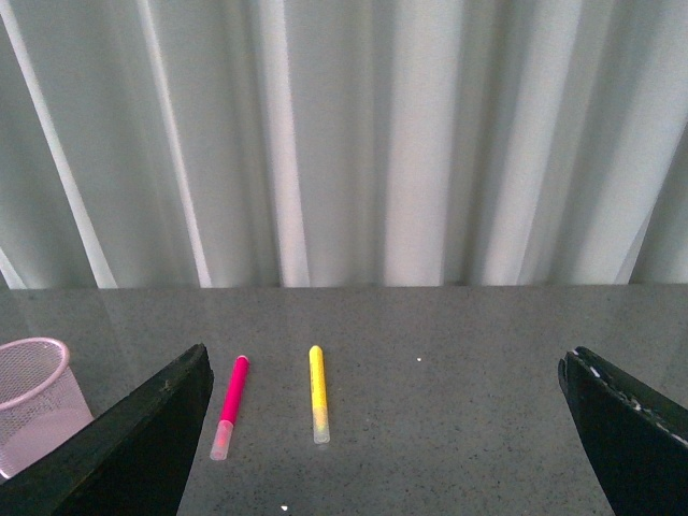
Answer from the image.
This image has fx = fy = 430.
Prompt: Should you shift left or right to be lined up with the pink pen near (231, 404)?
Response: Left

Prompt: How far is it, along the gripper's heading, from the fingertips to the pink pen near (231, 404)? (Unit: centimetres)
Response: 24 centimetres

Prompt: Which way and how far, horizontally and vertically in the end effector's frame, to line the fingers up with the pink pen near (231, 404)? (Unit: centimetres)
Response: 13 centimetres left, 28 centimetres down

